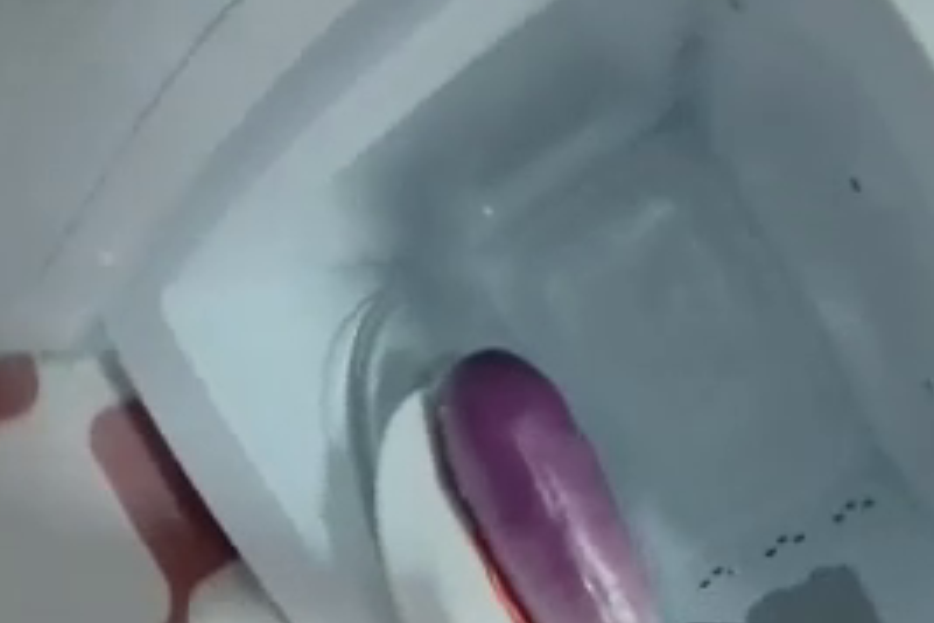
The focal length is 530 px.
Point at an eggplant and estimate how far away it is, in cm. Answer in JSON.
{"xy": [519, 467], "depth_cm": 15.3}
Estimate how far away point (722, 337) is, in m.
0.32
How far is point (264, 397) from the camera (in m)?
0.14
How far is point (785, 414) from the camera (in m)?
0.32
